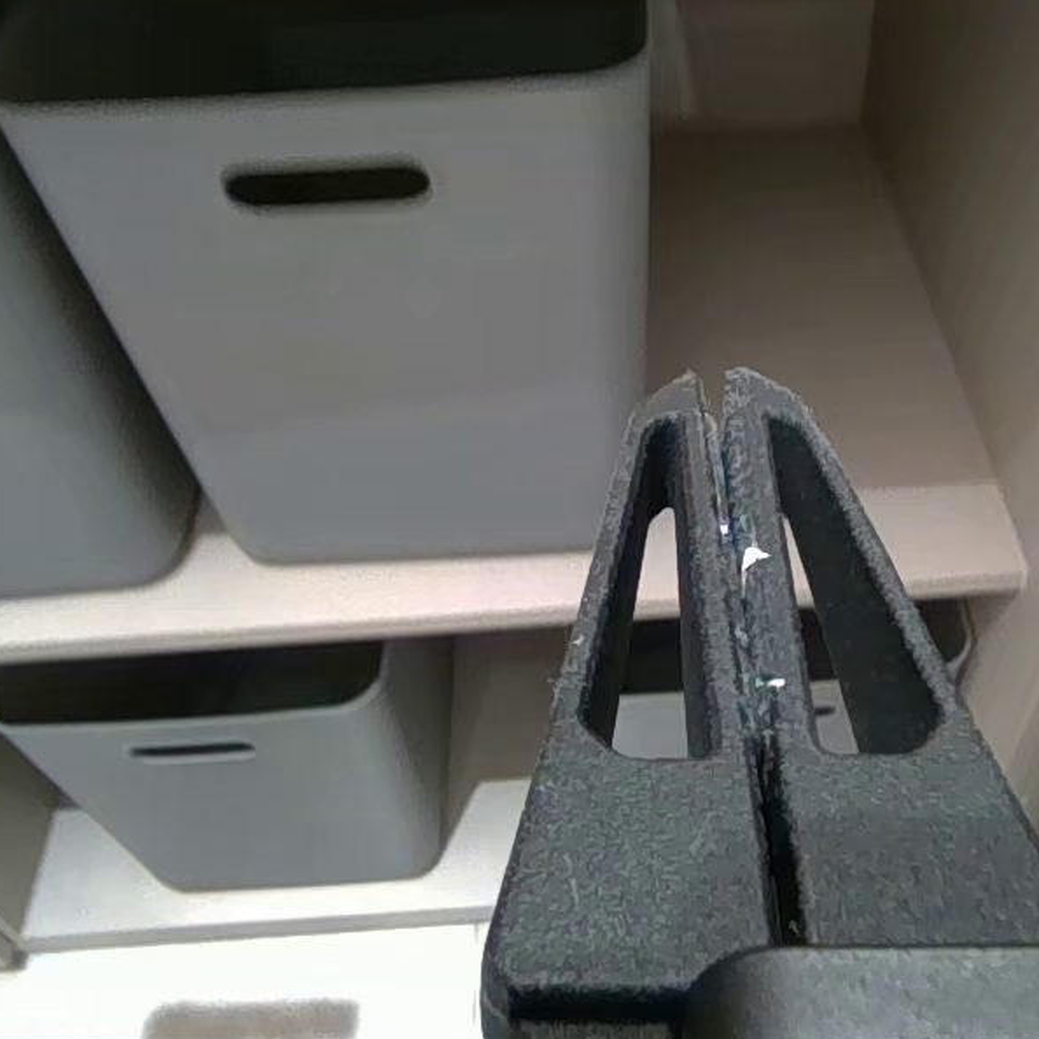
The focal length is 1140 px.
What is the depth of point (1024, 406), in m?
0.608
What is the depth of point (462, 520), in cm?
60.1
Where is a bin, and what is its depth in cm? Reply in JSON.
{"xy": [327, 135], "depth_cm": 41.4}
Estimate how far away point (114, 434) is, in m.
0.551
